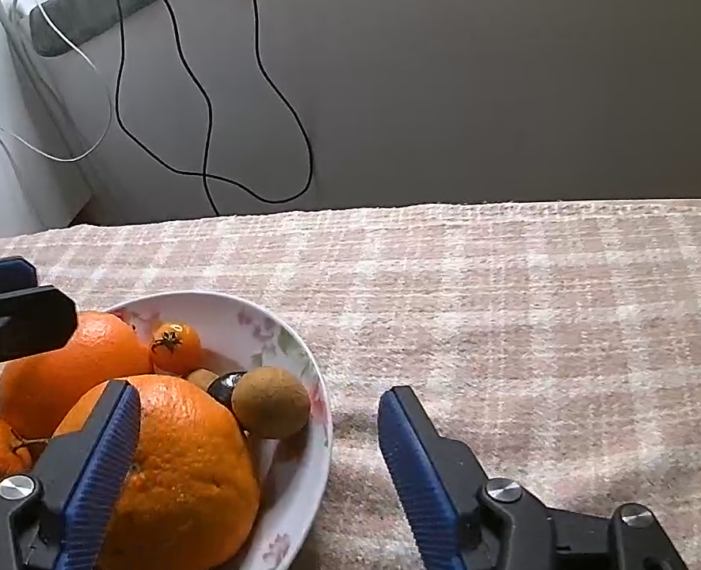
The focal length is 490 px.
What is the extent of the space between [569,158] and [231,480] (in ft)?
1.768

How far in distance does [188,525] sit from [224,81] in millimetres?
510

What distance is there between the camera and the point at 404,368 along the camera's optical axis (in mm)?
215

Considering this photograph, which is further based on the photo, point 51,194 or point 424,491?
point 51,194

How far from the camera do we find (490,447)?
0.586 feet

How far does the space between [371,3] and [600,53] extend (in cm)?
25.6

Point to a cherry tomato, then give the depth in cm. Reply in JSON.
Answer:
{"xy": [177, 345], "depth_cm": 19.4}

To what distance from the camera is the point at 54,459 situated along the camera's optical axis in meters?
0.079

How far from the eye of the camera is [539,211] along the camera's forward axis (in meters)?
0.273

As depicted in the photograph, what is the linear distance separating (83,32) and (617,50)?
0.633 metres

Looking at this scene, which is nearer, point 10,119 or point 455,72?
point 455,72

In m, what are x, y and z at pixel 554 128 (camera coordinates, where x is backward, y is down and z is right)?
(-0.512, -0.174, 0.243)

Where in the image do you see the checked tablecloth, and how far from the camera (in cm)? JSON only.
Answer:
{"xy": [569, 323], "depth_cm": 21.3}

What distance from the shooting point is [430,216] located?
0.945 ft

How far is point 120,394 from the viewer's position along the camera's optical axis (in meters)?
0.106

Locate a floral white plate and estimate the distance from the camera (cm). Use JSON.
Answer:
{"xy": [308, 450], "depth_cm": 16.1}

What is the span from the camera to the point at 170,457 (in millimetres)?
130

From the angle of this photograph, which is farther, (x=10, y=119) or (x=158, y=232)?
(x=10, y=119)

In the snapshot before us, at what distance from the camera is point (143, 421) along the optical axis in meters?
0.134

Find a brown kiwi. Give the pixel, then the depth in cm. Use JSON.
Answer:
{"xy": [272, 400], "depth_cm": 15.9}

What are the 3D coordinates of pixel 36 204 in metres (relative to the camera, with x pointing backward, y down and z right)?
(-0.590, -0.115, -0.447)
